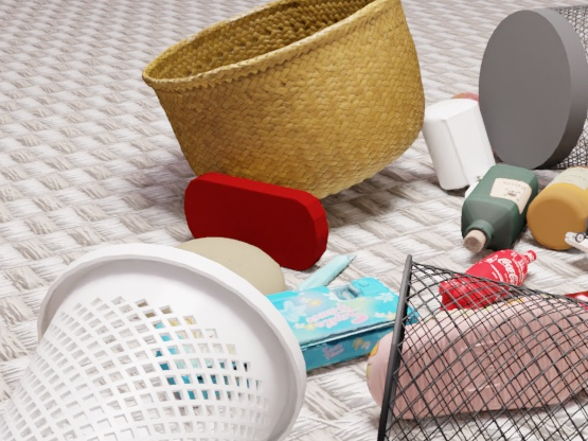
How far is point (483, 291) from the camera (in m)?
0.937
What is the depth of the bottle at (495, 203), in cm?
106.8
